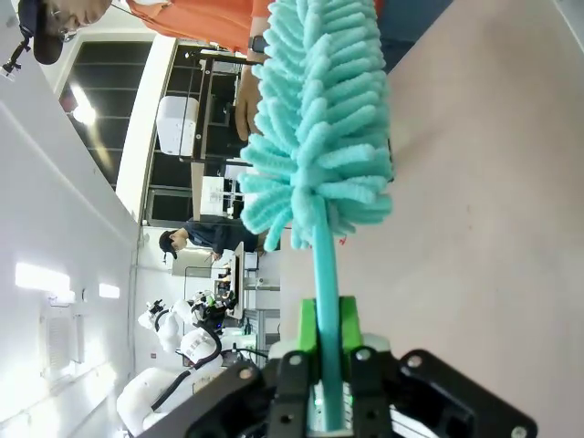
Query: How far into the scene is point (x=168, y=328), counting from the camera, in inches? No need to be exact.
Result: 87in
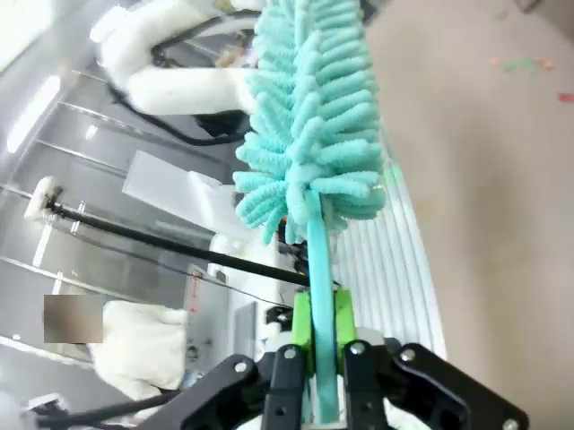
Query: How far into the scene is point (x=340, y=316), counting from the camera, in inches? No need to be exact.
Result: 5in
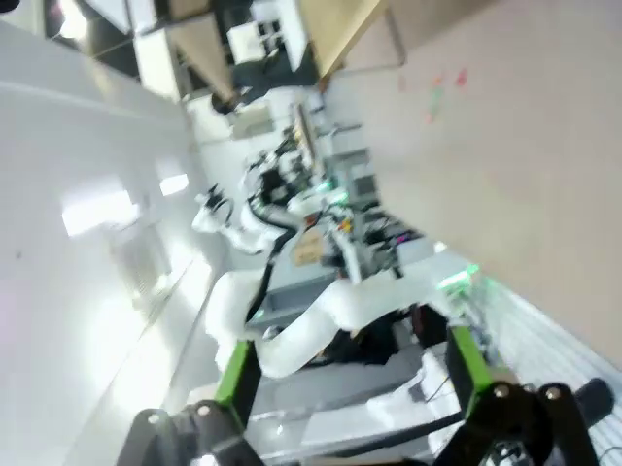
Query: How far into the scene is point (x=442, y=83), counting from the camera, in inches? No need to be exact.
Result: 19in
